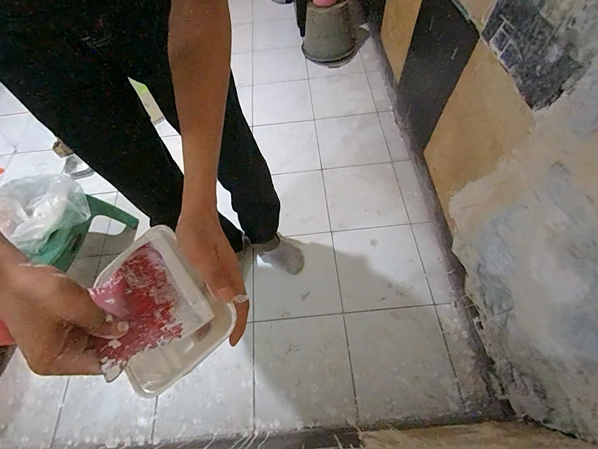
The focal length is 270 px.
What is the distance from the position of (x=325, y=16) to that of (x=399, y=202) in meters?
1.00

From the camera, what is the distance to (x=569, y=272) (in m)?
0.51

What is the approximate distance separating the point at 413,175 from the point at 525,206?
1.682 ft

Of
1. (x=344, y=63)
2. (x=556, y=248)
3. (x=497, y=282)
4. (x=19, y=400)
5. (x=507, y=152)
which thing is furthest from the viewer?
(x=344, y=63)

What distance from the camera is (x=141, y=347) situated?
0.27 meters

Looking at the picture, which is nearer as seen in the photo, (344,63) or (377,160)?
(377,160)

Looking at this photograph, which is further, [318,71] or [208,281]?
[318,71]

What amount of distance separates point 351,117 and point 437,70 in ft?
1.41

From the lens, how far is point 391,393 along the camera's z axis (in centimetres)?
78.3

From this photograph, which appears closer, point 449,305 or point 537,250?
point 537,250

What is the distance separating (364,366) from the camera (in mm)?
816

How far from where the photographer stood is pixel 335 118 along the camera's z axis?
1269 millimetres

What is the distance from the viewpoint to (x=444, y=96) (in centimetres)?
86.4

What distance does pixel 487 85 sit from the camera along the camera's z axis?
2.122ft

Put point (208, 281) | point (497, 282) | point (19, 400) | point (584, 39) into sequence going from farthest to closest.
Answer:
point (19, 400)
point (497, 282)
point (584, 39)
point (208, 281)

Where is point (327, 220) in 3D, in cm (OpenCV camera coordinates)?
(10.6, -1.5, 103.4)

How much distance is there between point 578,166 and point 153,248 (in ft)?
2.23

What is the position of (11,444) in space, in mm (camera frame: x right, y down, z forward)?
(-812, 621, 774)

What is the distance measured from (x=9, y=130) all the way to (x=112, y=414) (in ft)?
4.79

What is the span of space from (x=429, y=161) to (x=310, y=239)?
0.50 m

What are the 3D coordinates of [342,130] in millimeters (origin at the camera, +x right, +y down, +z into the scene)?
(196, -421, 1231)

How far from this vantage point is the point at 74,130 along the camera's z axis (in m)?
0.48

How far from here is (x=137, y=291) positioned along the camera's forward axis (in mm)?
294
